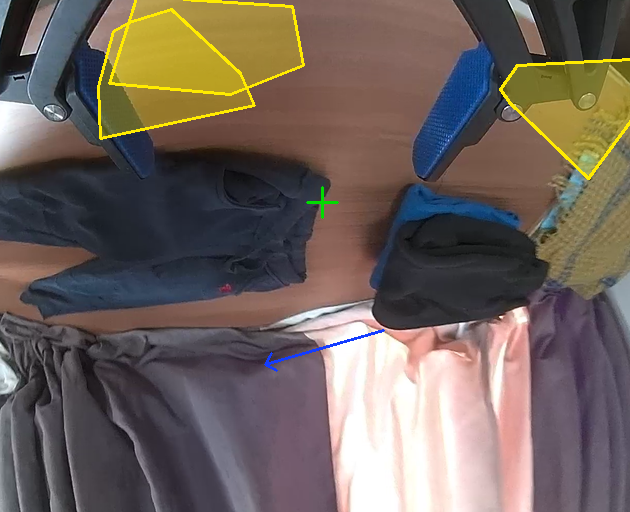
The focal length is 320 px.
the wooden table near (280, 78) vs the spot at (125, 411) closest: the wooden table near (280, 78)
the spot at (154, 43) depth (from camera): 0.182 meters
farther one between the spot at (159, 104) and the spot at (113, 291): the spot at (113, 291)
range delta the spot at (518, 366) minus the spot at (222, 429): 0.097 meters
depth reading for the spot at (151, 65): 0.197 meters
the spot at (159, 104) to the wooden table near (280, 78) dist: 0.106 meters
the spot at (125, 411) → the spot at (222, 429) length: 0.194 meters
